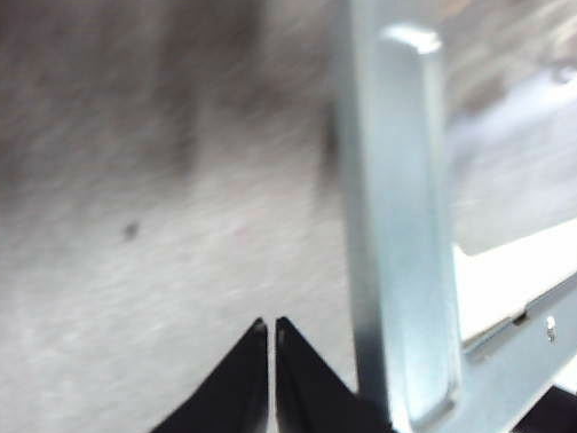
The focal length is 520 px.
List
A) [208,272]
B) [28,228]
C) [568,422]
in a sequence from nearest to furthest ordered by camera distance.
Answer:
1. [28,228]
2. [208,272]
3. [568,422]

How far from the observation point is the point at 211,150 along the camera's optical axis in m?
0.164

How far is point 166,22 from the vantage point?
143 millimetres

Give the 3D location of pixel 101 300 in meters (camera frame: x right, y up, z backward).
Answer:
(-0.055, -0.025, -0.151)

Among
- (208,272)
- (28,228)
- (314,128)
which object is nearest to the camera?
(28,228)

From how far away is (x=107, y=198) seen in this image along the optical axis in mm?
144

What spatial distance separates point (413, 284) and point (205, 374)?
3.27 inches

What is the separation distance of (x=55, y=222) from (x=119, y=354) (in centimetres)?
4.7

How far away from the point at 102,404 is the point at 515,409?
0.154 m

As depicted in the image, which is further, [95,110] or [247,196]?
[247,196]

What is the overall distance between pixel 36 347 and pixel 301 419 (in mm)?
95

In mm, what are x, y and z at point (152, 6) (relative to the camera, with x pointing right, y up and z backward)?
(-37, 57, -140)

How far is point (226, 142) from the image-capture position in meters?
0.167

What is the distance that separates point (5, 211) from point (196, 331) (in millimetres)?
75

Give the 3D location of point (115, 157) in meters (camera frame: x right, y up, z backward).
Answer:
(-0.048, 0.016, -0.143)

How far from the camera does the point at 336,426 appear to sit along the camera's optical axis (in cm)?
7.6

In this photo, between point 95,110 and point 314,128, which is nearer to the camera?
point 95,110

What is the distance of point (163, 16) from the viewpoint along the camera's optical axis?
142 millimetres

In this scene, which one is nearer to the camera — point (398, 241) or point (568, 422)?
point (398, 241)

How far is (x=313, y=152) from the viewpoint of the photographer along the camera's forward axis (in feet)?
0.654

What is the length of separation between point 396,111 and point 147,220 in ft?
0.273

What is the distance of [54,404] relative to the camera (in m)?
0.149

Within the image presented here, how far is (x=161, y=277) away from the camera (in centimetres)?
16.3
